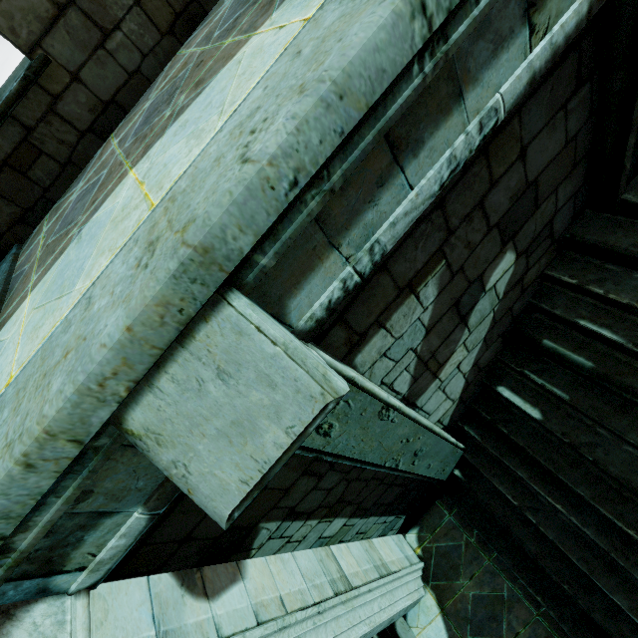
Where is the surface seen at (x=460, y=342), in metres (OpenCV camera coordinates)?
(1.40, 0.23, 3.16)

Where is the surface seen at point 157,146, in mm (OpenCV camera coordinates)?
(-1085, -1159, 2137)

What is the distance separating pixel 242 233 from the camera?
3.26 feet

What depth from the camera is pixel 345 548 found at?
3.63 meters

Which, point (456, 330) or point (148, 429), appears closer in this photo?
point (148, 429)

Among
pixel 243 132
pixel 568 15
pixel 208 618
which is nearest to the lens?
pixel 243 132

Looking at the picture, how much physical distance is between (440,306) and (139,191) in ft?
7.44

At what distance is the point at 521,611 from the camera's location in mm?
3965

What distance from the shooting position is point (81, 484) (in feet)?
3.97

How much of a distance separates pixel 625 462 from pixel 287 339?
3.86 meters

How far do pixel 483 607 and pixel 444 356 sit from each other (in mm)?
3672

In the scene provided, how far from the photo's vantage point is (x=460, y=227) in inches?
87.8

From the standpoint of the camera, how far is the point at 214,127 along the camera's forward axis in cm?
160

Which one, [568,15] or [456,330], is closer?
[568,15]

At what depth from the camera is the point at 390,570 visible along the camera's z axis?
3.92m

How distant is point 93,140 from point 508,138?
4.23m

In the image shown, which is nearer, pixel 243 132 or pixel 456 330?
pixel 243 132

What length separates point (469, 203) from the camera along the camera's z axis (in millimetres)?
2148

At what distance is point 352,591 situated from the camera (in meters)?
3.06

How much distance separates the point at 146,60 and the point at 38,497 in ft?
14.4

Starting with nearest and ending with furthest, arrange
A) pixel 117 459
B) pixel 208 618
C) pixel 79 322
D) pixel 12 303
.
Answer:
pixel 79 322 < pixel 117 459 < pixel 208 618 < pixel 12 303

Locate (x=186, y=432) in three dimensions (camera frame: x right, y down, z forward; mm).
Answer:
(-461, 395, 1112)

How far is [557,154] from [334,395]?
8.73 ft
